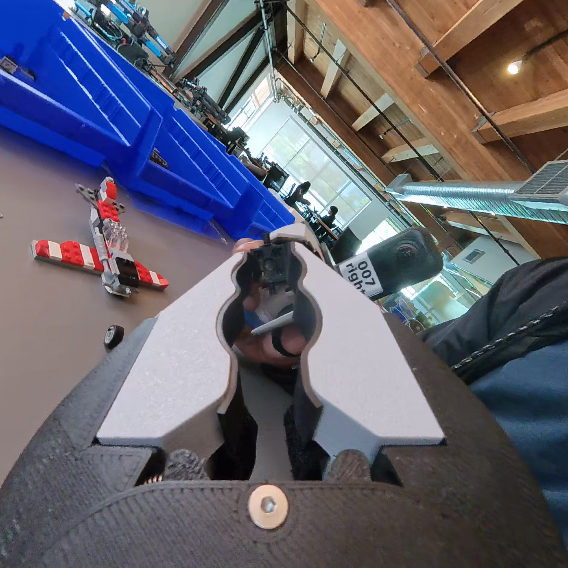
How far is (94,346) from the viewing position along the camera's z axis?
202 mm

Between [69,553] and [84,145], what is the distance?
1.373 ft

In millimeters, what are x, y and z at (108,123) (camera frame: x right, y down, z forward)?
(-227, -204, 408)

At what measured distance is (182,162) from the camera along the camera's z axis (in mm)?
628

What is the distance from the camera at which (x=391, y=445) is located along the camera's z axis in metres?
0.06

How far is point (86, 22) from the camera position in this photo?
1.81 m

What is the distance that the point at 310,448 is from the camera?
27.9cm

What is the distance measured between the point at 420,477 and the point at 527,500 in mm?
17

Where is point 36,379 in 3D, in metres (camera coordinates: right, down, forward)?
(-0.126, 0.048, 0.159)

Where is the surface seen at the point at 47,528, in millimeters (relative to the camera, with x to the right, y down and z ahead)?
(-37, 38, 49)

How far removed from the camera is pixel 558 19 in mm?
2941

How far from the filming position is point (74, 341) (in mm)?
193

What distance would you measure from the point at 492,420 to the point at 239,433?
20.3cm

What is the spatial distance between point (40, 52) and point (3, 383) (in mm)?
564

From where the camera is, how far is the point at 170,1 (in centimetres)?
405.6

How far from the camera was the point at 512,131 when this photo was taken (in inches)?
156.43

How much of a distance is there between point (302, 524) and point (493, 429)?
4.4cm

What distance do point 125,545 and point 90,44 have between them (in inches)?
23.40
